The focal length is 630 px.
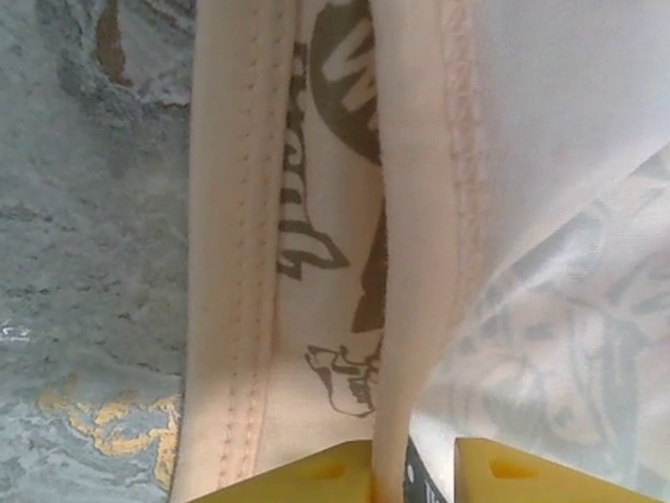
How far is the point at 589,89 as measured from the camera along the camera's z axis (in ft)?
0.315

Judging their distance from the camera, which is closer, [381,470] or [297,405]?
[381,470]

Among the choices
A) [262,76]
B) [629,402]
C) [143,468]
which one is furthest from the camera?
[629,402]

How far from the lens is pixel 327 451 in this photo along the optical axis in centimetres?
8.6

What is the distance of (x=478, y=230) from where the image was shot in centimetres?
9.5

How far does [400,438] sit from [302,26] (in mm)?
60

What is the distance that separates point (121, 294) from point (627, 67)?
87 mm

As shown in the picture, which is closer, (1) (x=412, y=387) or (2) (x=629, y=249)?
(1) (x=412, y=387)

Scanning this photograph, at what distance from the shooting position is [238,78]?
3.44 inches

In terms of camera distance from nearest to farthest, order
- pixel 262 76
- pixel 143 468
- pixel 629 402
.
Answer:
1. pixel 262 76
2. pixel 143 468
3. pixel 629 402

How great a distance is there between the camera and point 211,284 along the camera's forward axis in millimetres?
98

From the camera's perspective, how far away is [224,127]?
0.090m

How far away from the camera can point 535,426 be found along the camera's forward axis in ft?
0.409

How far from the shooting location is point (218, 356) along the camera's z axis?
10.3 cm

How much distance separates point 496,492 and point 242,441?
52 millimetres

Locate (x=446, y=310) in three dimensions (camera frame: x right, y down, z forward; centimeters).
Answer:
(1.7, 0.9, 9.3)

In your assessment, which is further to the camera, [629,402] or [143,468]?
[629,402]

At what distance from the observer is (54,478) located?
0.106m

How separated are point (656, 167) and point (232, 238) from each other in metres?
0.078

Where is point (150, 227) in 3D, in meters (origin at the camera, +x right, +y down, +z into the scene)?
(-0.026, -0.003, 0.093)

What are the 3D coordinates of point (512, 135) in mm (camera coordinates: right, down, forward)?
(27, -18, 94)
